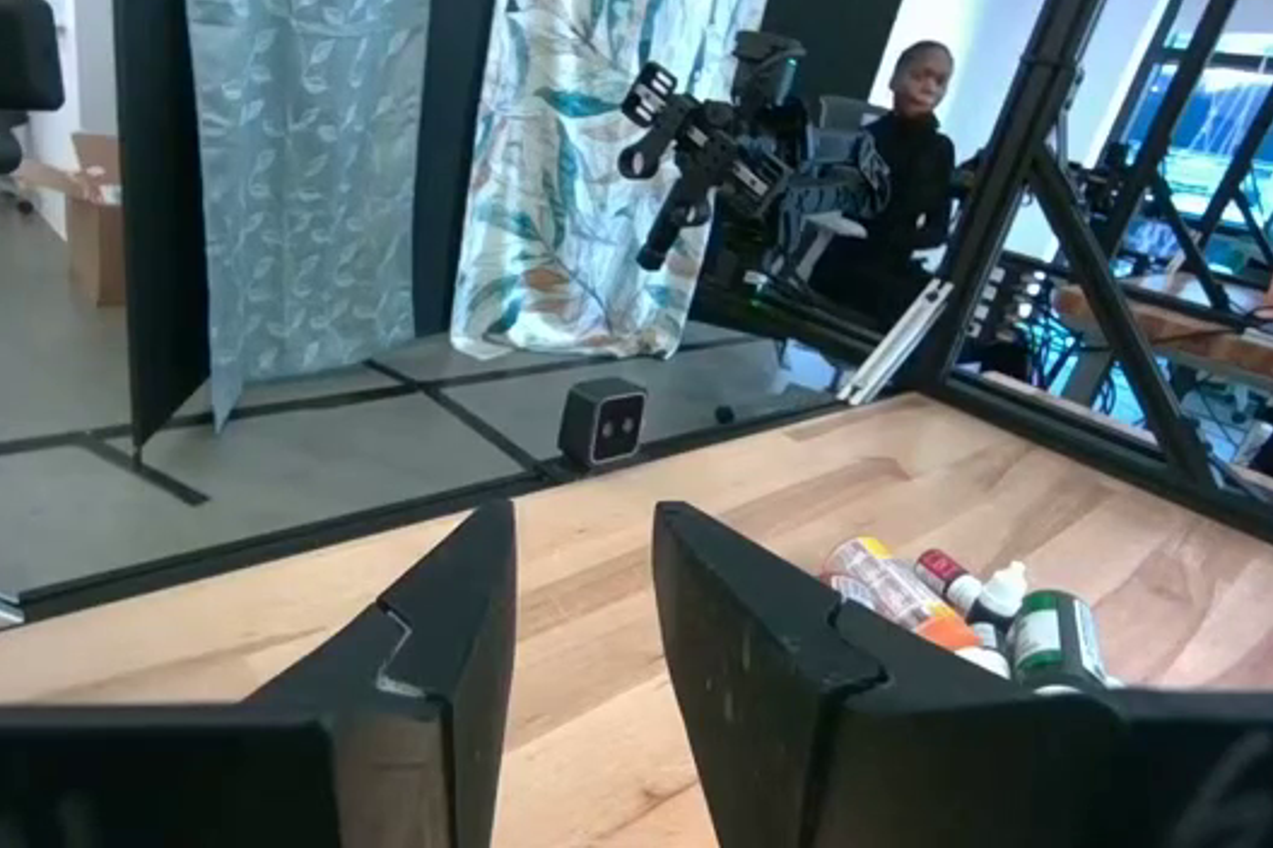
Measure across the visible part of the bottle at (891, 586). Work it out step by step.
Physical span ≈ 7.7 cm
Edge pixels: (839, 547), (973, 647)
Span in the image = sqrt((973 - 839)^2 + (647 - 547)^2) = 167 px
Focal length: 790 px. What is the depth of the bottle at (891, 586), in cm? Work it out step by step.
Distance from the camera = focal length * physical span / span in the image = 790 * 7.7 / 167 = 36.4 cm
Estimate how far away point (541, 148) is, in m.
2.216
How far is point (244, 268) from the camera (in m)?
1.678
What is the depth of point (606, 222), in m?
2.336
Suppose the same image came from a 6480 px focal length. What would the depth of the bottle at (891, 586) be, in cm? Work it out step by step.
Distance from the camera = focal length * physical span / span in the image = 6480 * 7.7 / 167 = 298.8 cm
